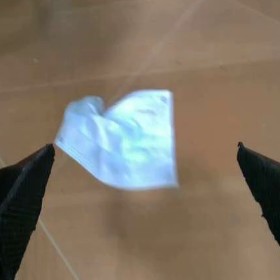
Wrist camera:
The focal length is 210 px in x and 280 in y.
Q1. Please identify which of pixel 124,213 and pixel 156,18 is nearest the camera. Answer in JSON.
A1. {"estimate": "pixel 124,213"}

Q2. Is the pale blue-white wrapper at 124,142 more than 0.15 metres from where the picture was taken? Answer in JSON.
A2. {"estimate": true}

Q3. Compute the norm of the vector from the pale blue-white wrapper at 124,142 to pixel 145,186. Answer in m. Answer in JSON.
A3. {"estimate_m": 0.048}

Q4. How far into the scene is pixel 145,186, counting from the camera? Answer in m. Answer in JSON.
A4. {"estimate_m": 0.255}

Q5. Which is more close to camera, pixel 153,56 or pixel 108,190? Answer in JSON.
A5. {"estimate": "pixel 108,190"}

